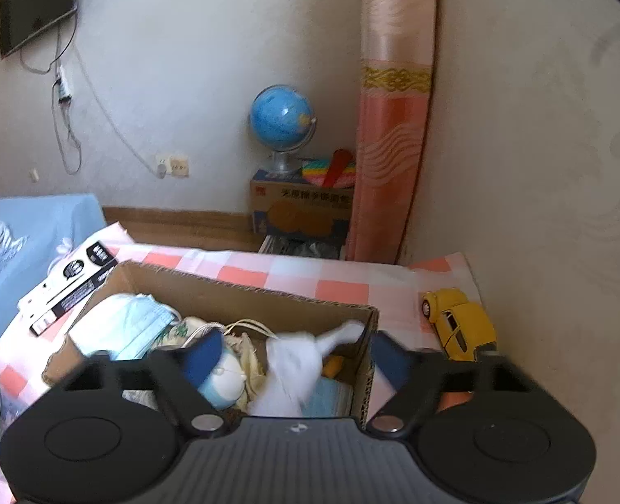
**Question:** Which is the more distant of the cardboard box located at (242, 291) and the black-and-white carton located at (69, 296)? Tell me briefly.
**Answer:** the black-and-white carton

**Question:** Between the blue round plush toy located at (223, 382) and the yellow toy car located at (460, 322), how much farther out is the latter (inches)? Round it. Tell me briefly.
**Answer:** Approximately 3 inches.

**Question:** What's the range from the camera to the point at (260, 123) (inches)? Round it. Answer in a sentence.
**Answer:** The camera is 34 inches from the point at (260, 123).

